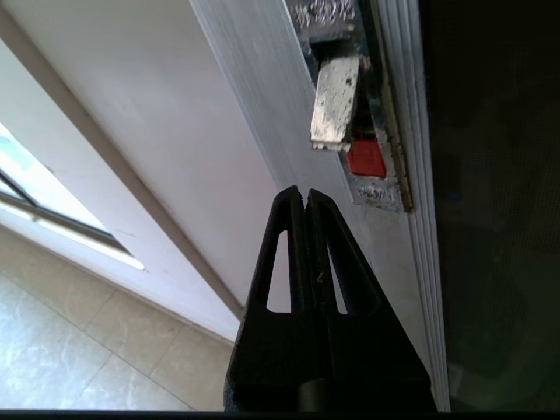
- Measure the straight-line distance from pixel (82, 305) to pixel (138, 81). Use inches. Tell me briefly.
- It comes to 80.7 inches.
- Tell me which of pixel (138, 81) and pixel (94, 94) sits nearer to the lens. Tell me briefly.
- Pixel (138, 81).
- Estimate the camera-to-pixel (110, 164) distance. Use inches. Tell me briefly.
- That's 33.3 inches.
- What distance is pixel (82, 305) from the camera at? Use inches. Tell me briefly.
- The camera is 87.5 inches from pixel (82, 305).
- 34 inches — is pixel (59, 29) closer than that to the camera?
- Yes
